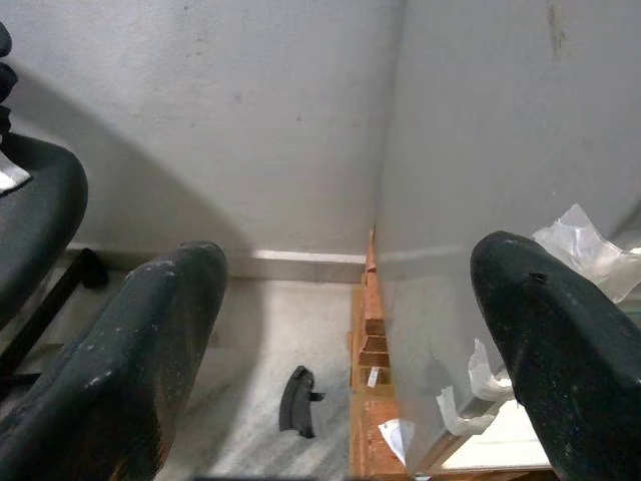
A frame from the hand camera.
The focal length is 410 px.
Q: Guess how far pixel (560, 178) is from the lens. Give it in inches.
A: 6.8 inches
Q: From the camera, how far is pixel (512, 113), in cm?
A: 22.0 centimeters
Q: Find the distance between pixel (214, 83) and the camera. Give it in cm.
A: 58.1 centimeters
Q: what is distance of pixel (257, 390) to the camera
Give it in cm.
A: 77.9 centimeters
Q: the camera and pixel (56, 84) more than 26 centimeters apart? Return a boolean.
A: true
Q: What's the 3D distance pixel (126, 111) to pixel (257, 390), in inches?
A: 21.3 inches
